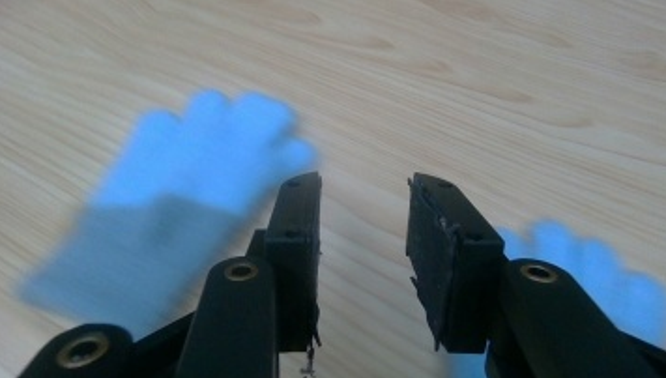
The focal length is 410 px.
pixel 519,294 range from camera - 6.6cm
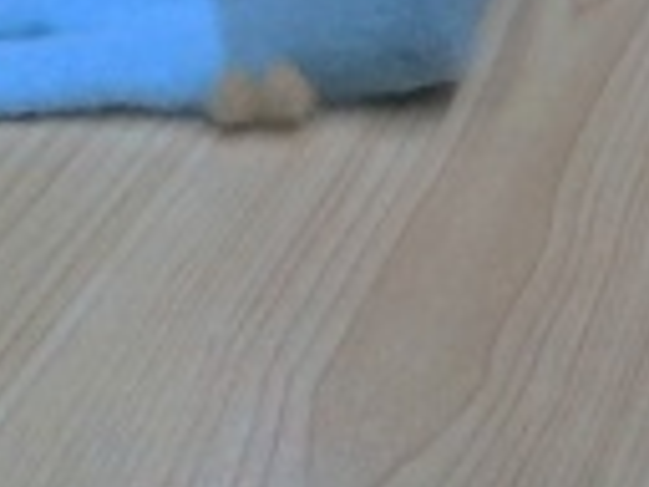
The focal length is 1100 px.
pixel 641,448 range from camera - 14.4cm
